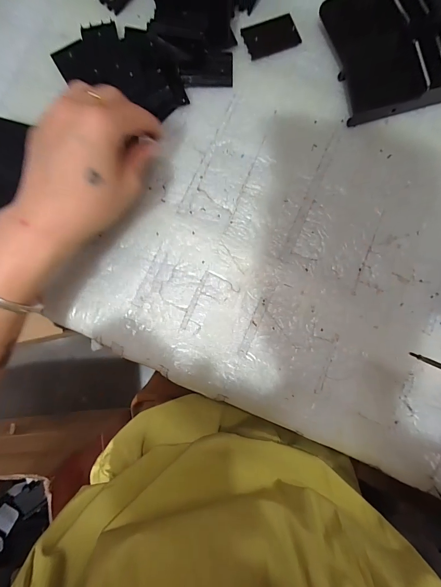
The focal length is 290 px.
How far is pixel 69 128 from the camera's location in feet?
0.59

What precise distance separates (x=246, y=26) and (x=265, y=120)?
0.10 m

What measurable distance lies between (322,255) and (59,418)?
114.3cm

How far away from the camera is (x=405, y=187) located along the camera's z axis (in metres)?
0.29

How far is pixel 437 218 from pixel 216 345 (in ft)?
0.84

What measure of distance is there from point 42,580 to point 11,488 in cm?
95.7

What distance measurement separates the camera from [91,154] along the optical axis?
7.26 inches

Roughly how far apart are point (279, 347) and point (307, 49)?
31.0cm

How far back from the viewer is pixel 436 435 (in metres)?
0.27

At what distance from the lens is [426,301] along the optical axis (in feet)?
0.94

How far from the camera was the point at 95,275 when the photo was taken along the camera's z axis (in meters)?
0.28

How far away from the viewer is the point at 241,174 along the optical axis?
294mm

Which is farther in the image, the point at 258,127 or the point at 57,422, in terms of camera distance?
the point at 57,422

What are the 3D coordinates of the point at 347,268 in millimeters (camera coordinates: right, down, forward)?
(125, -25, 288)

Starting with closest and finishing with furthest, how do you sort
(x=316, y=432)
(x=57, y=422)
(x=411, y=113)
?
(x=316, y=432), (x=411, y=113), (x=57, y=422)

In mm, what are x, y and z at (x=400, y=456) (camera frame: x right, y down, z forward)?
(171, 155, 278)

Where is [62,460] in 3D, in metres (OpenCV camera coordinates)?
(-0.398, 0.420, 0.735)

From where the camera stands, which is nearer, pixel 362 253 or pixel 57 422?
pixel 362 253

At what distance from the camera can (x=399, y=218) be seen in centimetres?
29.3

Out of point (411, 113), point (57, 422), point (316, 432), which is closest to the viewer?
point (316, 432)

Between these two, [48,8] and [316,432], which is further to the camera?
[48,8]

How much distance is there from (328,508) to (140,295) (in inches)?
9.55

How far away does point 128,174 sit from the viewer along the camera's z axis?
213 mm
